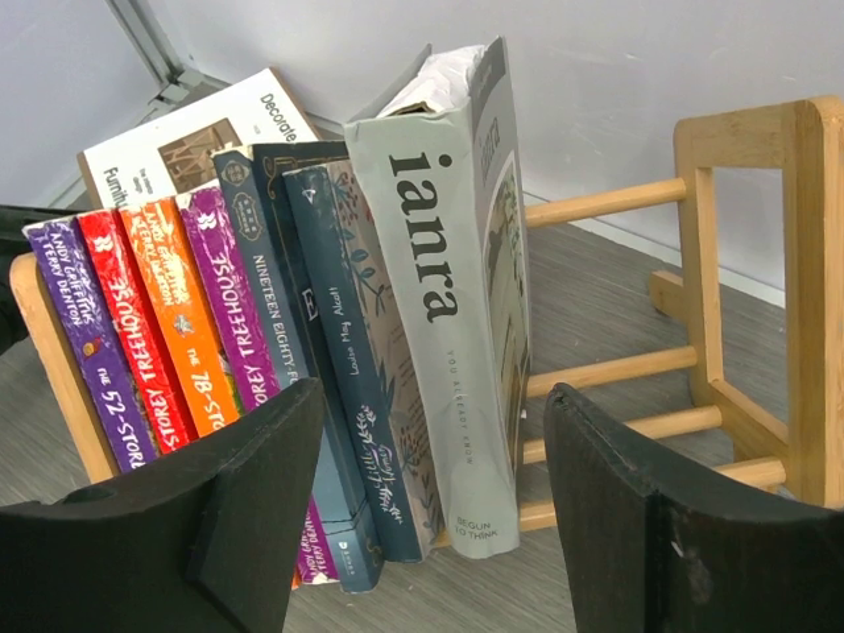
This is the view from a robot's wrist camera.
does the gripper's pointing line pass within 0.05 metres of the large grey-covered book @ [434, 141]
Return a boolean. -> True
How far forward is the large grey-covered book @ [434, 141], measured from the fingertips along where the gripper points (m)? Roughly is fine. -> About 0.08 metres
